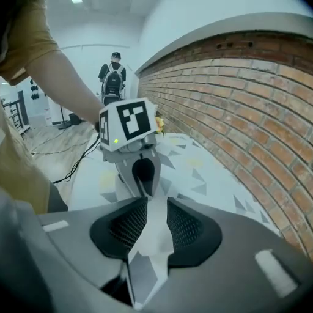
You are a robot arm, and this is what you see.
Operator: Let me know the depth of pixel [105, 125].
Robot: About 4.7 in from the camera.
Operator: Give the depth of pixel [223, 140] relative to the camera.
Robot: Close to 15.4 in.
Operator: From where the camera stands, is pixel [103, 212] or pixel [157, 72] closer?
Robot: Pixel [103, 212] is nearer.
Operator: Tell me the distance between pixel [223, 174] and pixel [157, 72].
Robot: 54.9 in or so.
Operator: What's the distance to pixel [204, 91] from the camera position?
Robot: Close to 17.1 in.
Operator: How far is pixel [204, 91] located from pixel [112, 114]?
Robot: It comes to 22.9 in.
